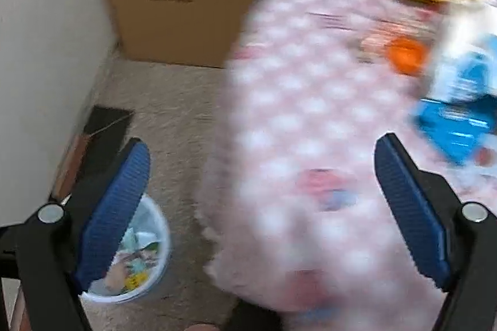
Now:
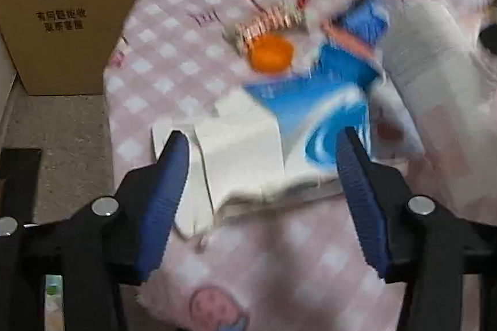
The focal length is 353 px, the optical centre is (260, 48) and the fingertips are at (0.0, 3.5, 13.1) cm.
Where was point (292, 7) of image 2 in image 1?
[414, 20]
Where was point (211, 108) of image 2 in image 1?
[336, 111]
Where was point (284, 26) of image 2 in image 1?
[406, 39]
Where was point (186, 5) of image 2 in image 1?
[313, 7]
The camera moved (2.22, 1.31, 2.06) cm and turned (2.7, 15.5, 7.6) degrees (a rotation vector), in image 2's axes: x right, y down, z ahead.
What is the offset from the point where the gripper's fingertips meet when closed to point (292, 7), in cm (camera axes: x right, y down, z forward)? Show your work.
In image 1: (414, 20)
Lens distortion: too large to triangulate
Depth: about 28.4 cm
Right of the camera = (x - centre x) * depth / focal length = (292 - 260) * 28.4 / 353 = 2.6 cm
Down from the camera = (y - centre y) * depth / focal length = (7 - 48) * 28.4 / 353 = -3.3 cm
Offset = (right, down, depth) - fingertips = (2.6, -3.3, 28.4) - (0.0, 3.5, 13.1) = (2.6, -6.8, 15.3) cm
Is that point where the fingertips would close? no
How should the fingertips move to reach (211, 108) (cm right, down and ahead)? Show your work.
In image 1: (336, 111)
Lens distortion: too large to triangulate
Depth: about 21.5 cm
Right of the camera = (x - centre x) * depth / focal length = (211 - 260) * 21.5 / 353 = -3.0 cm
Down from the camera = (y - centre y) * depth / focal length = (108 - 48) * 21.5 / 353 = 3.7 cm
Offset = (right, down, depth) - fingertips = (-3.0, 3.7, 21.5) - (0.0, 3.5, 13.1) = (-3.0, 0.2, 8.4) cm
Is that point where the fingertips would close? no
